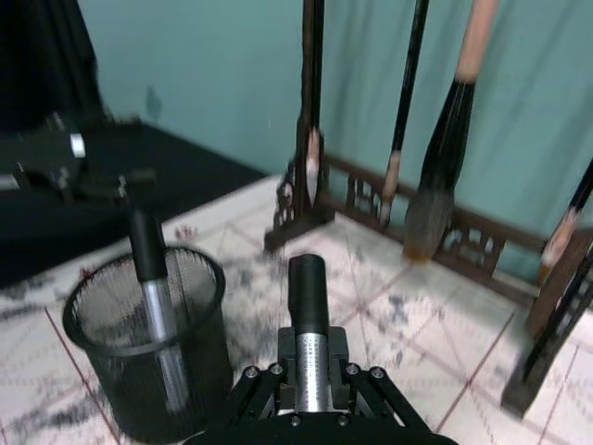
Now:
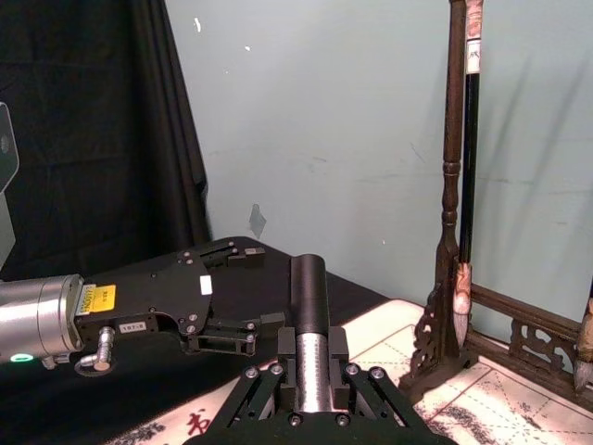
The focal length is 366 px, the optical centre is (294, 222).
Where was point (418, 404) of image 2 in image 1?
[280, 250]
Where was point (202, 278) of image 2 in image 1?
[72, 136]
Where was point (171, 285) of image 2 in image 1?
[42, 145]
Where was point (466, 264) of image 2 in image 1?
[315, 129]
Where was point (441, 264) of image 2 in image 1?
[300, 134]
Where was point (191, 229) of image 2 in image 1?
[82, 113]
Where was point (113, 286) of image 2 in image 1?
out of view
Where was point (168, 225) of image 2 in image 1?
[53, 107]
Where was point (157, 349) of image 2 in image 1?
[47, 220]
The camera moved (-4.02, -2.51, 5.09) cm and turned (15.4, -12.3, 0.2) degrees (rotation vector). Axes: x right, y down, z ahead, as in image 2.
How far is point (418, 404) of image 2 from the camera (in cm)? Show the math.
Match in image 1: (280, 250)
Lens distortion: small
With the camera's turn undone = (280, 250) rotated by (-15.4, 12.3, -0.2) degrees = (362, 355)
Disparity in x = 362 − 418 = -56 px
Pixels from centre = 362 − 294 = 68 px
Depth = (focal length × move right − pixels from centre × move ahead) ÷ disparity = (366 × (-4.02) − 68 × 5.09) ÷ (-56) = (-1471.32 − 346.12) ÷ (-56) = -1817.44 ÷ (-56) = 32.5 cm
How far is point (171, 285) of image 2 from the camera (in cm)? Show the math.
Match in image 1: (42, 145)
Lens distortion: small
With the camera's turn undone = (42, 145) rotated by (-15.4, 12.3, -0.2) degrees = (148, 248)
Disparity in y = 248 − 285 = -37 px
Pixels from centre = 248 − 222 = 26 px
Depth = (focal length × move down − pixels from centre × move ahead) ÷ disparity = (366 × (-2.51) − 26 × 5.09) ÷ (-37) = (-918.66 − 132.34) ÷ (-37) = -1051 ÷ (-37) = 28.4 cm
